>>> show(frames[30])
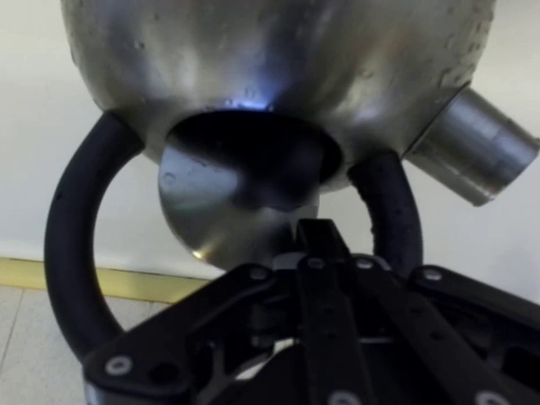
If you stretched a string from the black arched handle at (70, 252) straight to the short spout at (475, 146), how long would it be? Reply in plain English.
14.2 cm or so.
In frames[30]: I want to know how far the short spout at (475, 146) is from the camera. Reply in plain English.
14.9 cm from the camera.
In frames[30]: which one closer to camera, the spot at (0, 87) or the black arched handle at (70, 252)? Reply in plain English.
The closer one is the black arched handle at (70, 252).
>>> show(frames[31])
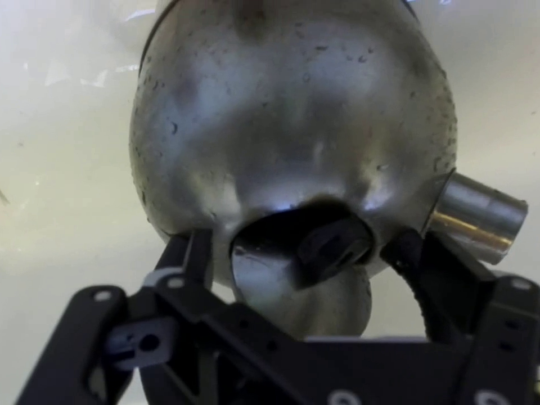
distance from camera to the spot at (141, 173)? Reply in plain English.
It's about 16.6 cm away.
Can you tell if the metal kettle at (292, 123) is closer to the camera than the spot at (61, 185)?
yes
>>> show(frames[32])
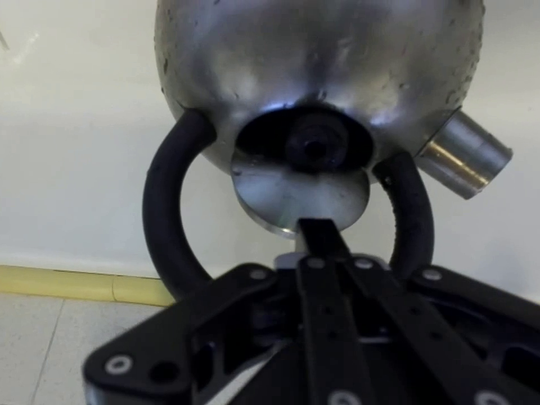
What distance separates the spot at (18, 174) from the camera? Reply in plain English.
Approximately 37.7 cm.
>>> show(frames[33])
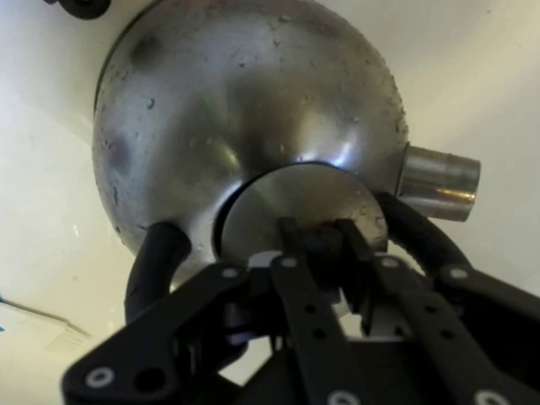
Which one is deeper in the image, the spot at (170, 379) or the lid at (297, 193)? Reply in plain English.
It would be the lid at (297, 193).
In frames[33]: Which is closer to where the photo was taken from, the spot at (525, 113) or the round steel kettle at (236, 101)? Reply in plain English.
The round steel kettle at (236, 101) is closest.
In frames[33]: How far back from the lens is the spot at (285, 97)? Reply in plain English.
I'd estimate 15.8 cm.
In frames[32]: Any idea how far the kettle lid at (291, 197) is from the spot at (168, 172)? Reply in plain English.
Approximately 5.2 cm.
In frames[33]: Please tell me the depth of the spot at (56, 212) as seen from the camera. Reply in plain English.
Around 30.0 cm.
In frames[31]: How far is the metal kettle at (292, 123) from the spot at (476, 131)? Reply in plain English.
Straight line: 23.7 cm.
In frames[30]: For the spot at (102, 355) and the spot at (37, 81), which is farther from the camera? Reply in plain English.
It would be the spot at (37, 81).
